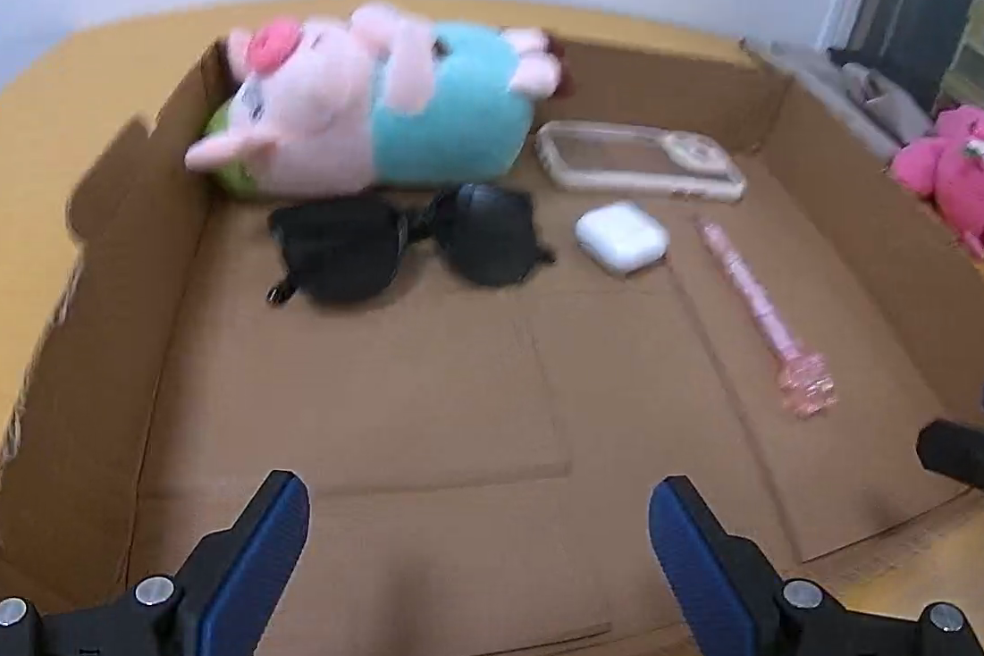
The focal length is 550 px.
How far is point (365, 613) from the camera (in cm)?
16.0
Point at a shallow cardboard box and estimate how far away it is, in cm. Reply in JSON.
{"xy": [63, 426], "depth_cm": 13.4}
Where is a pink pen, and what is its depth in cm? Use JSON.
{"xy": [764, 319], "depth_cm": 26.9}
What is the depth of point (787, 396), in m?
0.239
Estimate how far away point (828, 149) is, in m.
0.332
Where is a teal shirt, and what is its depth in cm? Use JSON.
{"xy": [383, 118], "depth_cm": 24.9}
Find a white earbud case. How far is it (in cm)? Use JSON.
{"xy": [620, 237], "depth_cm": 27.7}
